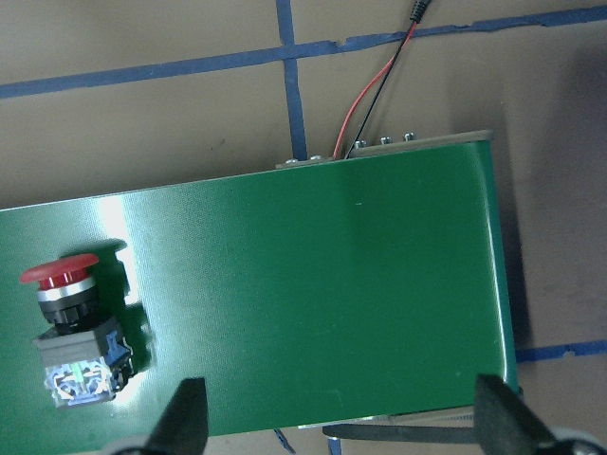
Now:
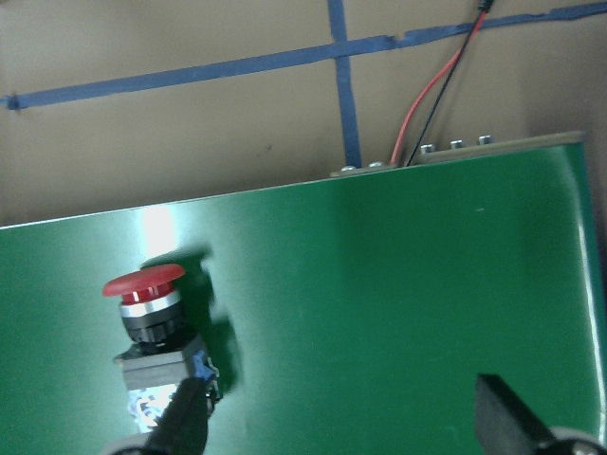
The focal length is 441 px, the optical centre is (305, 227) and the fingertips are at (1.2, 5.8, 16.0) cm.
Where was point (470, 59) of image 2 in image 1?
[404, 64]
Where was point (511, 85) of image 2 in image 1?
[439, 88]
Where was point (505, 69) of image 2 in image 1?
[433, 74]
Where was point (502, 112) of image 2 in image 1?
[430, 112]
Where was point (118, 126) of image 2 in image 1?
[77, 120]
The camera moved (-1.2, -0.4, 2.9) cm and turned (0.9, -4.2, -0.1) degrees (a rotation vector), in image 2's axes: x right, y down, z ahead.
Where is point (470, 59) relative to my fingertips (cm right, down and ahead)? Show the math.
Match in image 1: (404, 64)
Lens distortion: small
Without the rotation = (404, 64) rotated by (-0.9, 4.2, 0.1) degrees = (438, 69)
Disparity in x = 438 - 470 = -32 px
Pixels from centre = 438 - 305 = 133 px
Depth = (focal length * move right - pixels from centre * move ahead) / disparity = (441 * (-1.2) - 133 * 2.9) / (-32) = (-529.2 - 385.7) / (-32) = -914.9 / (-32) = 28.6 cm
Right of the camera = (x - centre x) * depth / focal length = (470 - 305) * 28.6 / 441 = 10.7 cm
Down from the camera = (y - centre y) * depth / focal length = (59 - 227) * 28.6 / 441 = -10.9 cm
From the fingertips = (right, down, depth) - fingertips = (10.7, -10.9, 28.6) - (1.2, 5.8, 16.0) = (9.5, -16.7, 12.6) cm
Between the fingers? no
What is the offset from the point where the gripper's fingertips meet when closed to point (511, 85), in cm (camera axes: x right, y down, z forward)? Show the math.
Match in image 1: (439, 88)
Lens distortion: small
Without the rotation = (439, 88) rotated by (-0.9, 4.2, 0.1) degrees = (475, 92)
Disparity in x = 475 - 511 = -36 px
Pixels from centre = 475 - 305 = 170 px
Depth = (focal length * move right - pixels from centre * move ahead) / disparity = (441 * (-1.2) - 170 * 2.9) / (-36) = (-529.2 - 493) / (-36) = -1022.2 / (-36) = 28.4 cm
Right of the camera = (x - centre x) * depth / focal length = (511 - 305) * 28.4 / 441 = 13.3 cm
Down from the camera = (y - centre y) * depth / focal length = (85 - 227) * 28.4 / 441 = -9.1 cm
From the fingertips = (right, down, depth) - fingertips = (13.3, -9.1, 28.4) - (1.2, 5.8, 16.0) = (12.1, -14.9, 12.4) cm
Between the fingers? no
